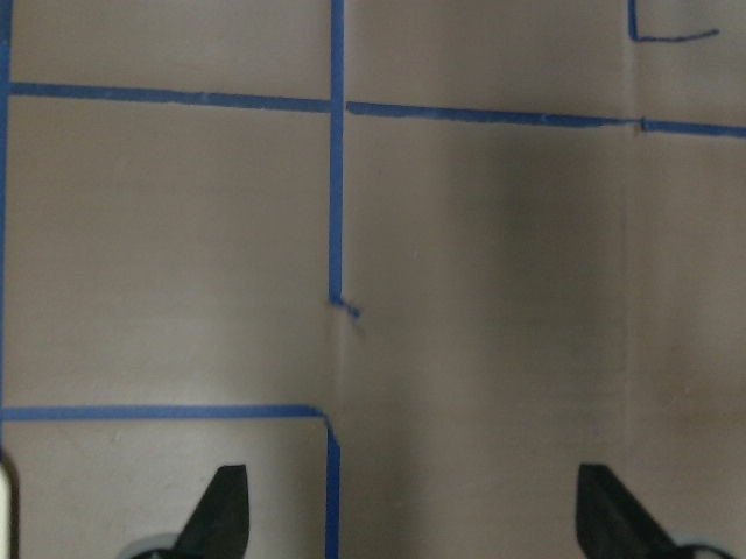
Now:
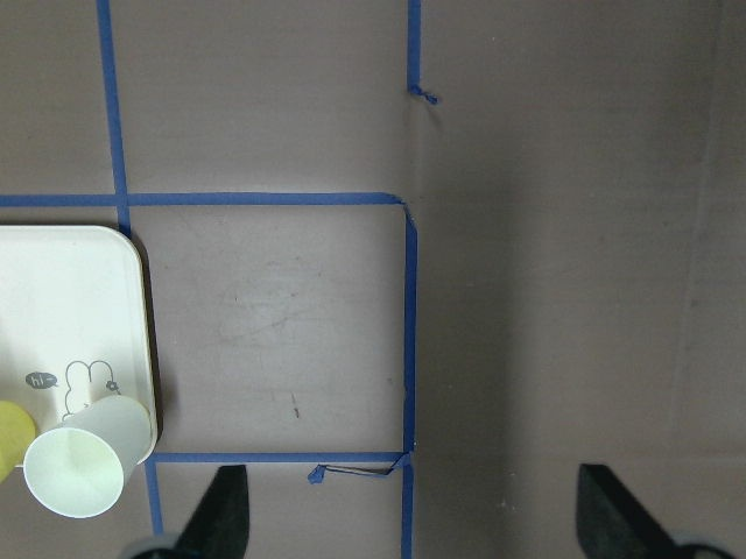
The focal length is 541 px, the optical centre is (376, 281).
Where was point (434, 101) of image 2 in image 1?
[356, 312]
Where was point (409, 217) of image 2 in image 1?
[331, 430]
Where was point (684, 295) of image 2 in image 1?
hidden
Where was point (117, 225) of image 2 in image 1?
out of view
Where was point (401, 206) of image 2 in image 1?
[322, 419]
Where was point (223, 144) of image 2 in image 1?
[123, 353]
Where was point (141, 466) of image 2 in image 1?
out of view
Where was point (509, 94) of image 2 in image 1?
[433, 305]
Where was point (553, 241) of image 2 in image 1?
[484, 455]
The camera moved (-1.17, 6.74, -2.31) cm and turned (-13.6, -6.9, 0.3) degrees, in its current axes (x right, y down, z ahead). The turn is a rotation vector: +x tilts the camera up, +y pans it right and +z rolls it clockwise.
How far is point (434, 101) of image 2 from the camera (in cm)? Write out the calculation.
Same point in image 1: (356, 312)
Lens distortion: small
Without the rotation = (356, 312) rotated by (13.6, 6.9, -0.3) degrees = (422, 182)
Parallax in y = 182 - 101 = 81 px
Pixels from centre = 182 - 281 = -99 px
Depth = (focal length × move down - pixels from centre × move ahead) / parallax = (541 × 6.74 - (-99) × (-2.31)) / 81 = (3646.34 - 228.69) / 81 = 3417.65 / 81 = 42.2 cm
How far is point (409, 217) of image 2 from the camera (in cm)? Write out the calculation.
Same point in image 1: (331, 430)
Lens distortion: small
Without the rotation = (331, 430) rotated by (13.6, 6.9, -0.3) degrees = (397, 298)
Parallax in y = 298 - 217 = 81 px
Pixels from centre = 298 - 281 = 17 px
Depth = (focal length × move down - pixels from centre × move ahead) / parallax = (541 × 6.74 - 17 × (-2.31)) / 81 = (3646.34 - (-39.27)) / 81 = 3685.61 / 81 = 45.5 cm
